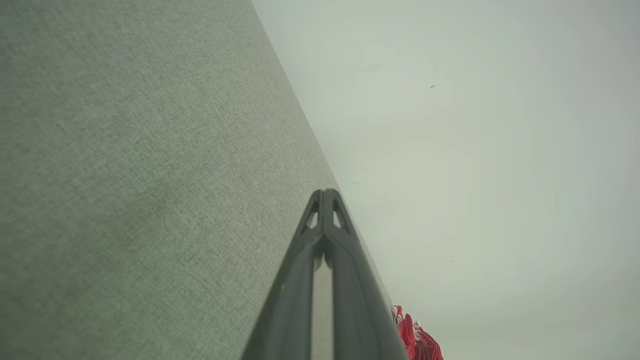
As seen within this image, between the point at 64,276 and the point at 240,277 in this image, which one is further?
the point at 240,277

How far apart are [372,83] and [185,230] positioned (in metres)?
0.525

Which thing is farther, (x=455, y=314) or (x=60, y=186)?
(x=455, y=314)

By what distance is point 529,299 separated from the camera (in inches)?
33.87

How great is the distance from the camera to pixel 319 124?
0.613 meters

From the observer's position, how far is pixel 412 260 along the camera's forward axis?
0.813 m

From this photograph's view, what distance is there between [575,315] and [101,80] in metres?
1.325

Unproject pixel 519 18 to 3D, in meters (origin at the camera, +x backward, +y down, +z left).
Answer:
(-0.452, -0.341, -0.395)

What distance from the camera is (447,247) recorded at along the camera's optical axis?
77.4cm

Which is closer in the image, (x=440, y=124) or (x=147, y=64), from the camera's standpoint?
(x=147, y=64)

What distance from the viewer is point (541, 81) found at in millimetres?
506

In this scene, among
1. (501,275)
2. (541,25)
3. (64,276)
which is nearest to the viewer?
(64,276)

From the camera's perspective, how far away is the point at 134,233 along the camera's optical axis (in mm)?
135

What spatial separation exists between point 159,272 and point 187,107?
0.127 meters

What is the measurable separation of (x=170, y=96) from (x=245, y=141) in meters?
0.079

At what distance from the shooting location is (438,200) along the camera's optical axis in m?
0.692

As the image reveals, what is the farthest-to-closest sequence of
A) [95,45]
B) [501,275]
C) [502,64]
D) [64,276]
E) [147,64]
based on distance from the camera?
[501,275], [502,64], [147,64], [95,45], [64,276]

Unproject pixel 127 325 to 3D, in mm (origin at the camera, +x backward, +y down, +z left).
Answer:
(-120, 71, 101)

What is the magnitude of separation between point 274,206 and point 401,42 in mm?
474

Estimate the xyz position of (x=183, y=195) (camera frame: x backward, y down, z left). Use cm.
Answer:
(-16.9, 0.4, 9.7)

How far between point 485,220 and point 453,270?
0.720ft

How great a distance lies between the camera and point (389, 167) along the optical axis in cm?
65.5

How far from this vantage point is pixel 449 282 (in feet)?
2.797
